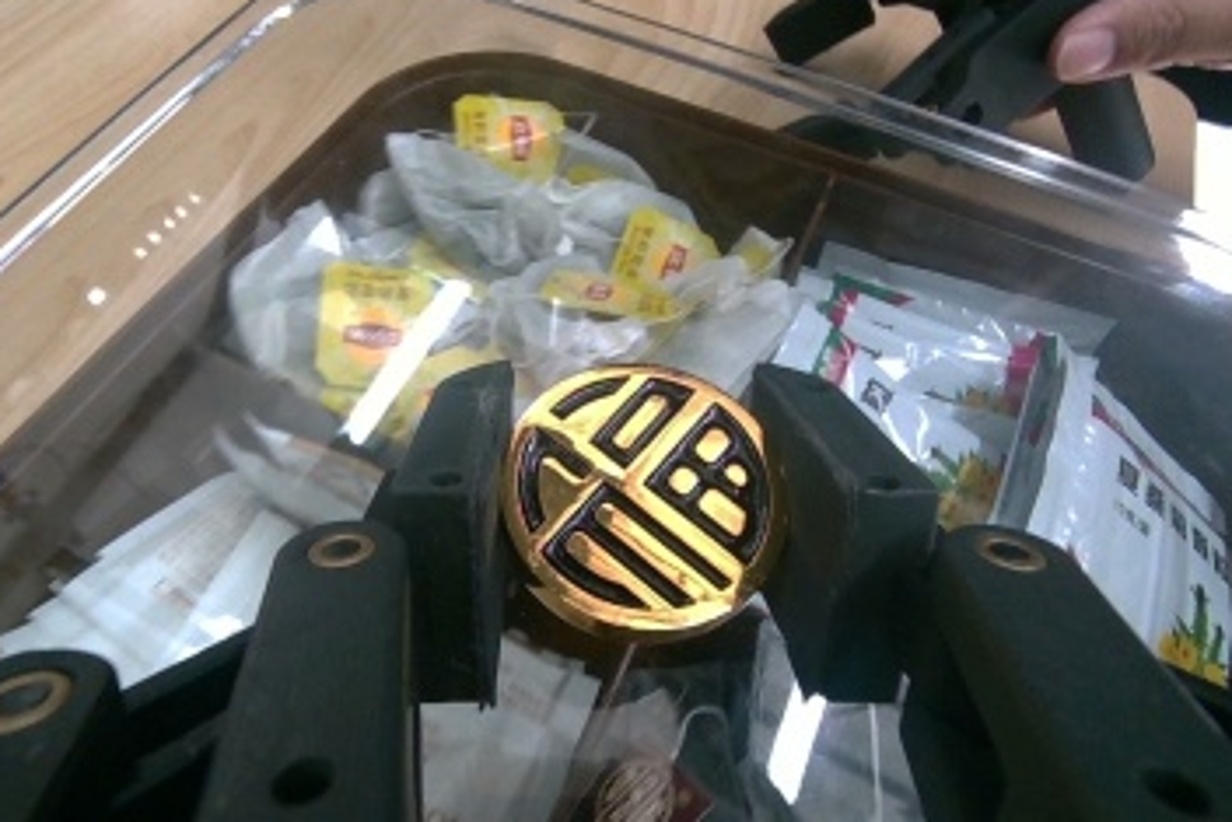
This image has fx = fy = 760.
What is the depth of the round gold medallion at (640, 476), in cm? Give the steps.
True size ≈ 3.4 cm
Endpoints: (640, 369), (640, 638)
Size in pixels = 638 − 369 = 269 px
Depth = focal length × true size / size in pixels = 760 × 3.4 / 269 = 9.6 cm
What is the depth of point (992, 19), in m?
0.23
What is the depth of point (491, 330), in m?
0.19
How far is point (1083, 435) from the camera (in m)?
0.16
